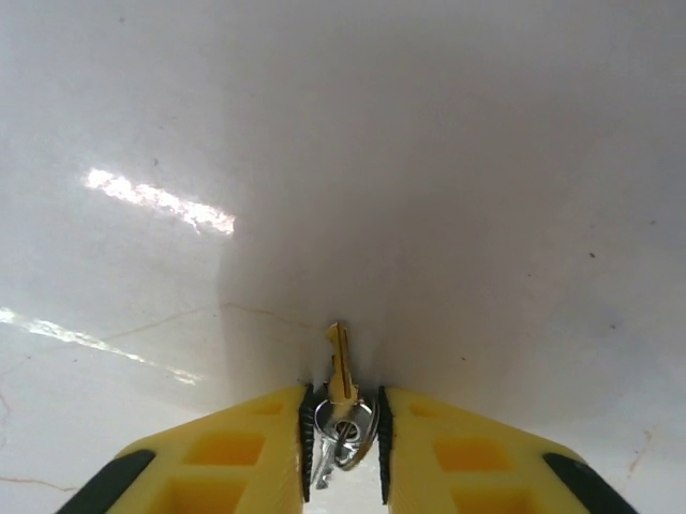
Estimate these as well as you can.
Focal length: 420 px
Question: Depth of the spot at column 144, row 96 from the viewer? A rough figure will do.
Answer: 0.07 meters

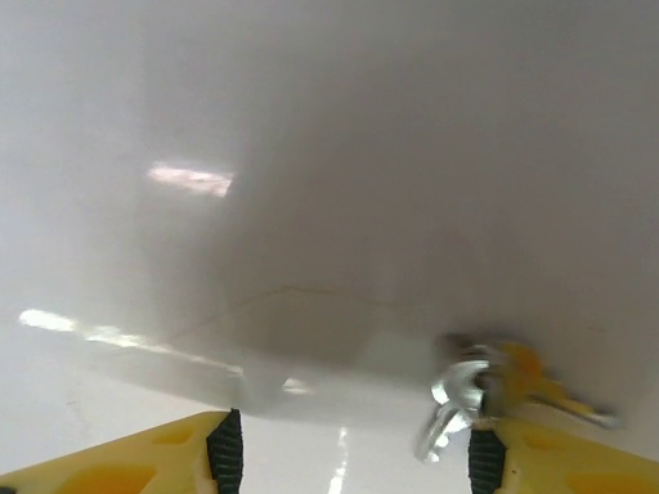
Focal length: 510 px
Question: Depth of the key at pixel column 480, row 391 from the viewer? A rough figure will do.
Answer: 0.09 meters

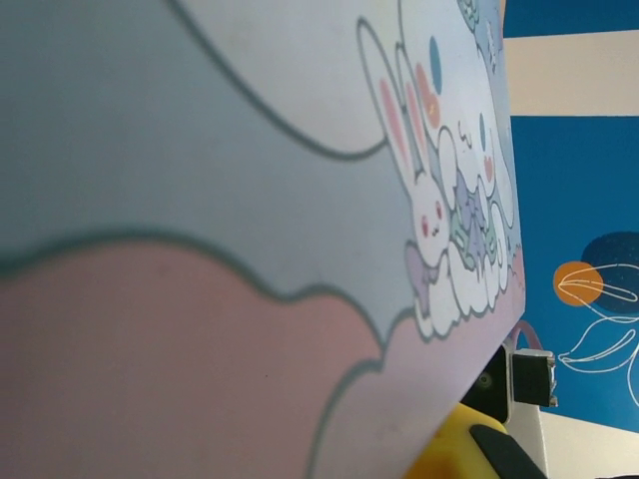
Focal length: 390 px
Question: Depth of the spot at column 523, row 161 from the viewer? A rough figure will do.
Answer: 0.56 meters

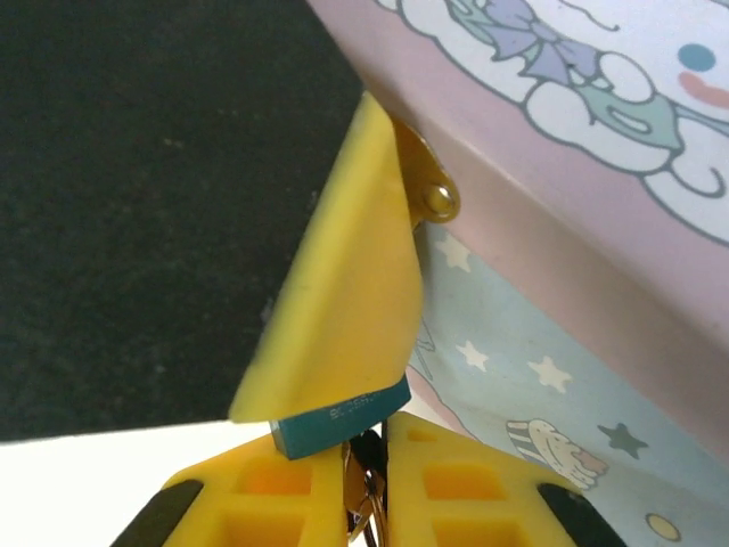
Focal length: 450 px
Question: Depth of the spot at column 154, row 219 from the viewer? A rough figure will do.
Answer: 0.04 meters

